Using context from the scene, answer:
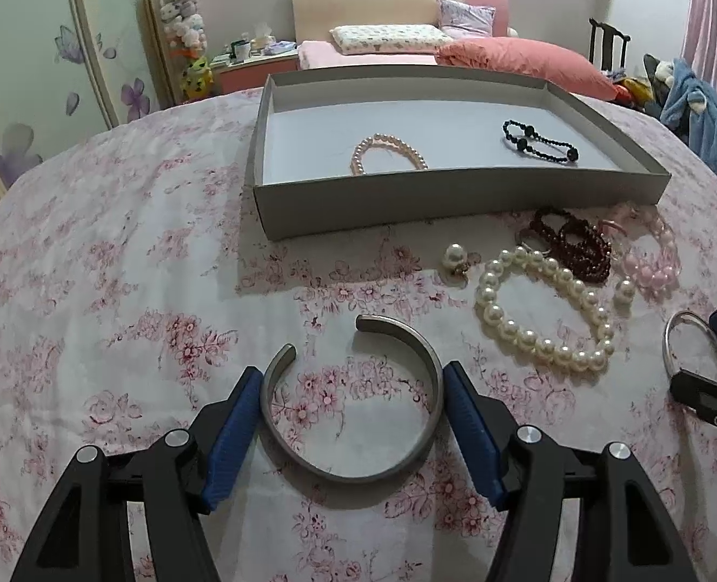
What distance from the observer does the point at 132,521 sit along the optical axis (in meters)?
0.083

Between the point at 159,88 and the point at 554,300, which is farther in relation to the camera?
the point at 159,88

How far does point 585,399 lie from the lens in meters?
0.114

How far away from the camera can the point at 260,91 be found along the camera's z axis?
0.327 meters

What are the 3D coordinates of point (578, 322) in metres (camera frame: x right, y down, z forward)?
(0.107, 0.016, 0.137)

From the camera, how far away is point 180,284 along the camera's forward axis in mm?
153

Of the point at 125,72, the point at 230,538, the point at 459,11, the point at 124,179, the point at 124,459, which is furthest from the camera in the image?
the point at 459,11

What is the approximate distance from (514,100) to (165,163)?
0.363 metres

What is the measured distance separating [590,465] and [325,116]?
0.295m

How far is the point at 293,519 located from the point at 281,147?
234 millimetres

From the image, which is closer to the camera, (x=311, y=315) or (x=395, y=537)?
(x=395, y=537)

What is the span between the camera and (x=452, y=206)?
17.1 cm

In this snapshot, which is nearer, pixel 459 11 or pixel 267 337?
pixel 267 337

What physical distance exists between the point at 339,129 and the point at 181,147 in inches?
5.61

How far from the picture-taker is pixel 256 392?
0.110 metres

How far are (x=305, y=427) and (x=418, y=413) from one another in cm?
4.1

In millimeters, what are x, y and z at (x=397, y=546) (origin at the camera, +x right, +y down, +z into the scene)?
(13, 85, 86)

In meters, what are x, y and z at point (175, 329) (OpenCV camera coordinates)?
(-0.084, 0.018, 0.137)

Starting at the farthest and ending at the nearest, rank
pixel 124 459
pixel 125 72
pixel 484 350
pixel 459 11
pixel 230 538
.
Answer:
pixel 459 11
pixel 125 72
pixel 484 350
pixel 230 538
pixel 124 459

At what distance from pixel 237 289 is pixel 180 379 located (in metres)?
0.050

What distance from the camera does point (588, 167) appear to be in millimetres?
228

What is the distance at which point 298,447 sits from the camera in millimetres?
108

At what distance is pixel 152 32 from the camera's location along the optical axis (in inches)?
48.86
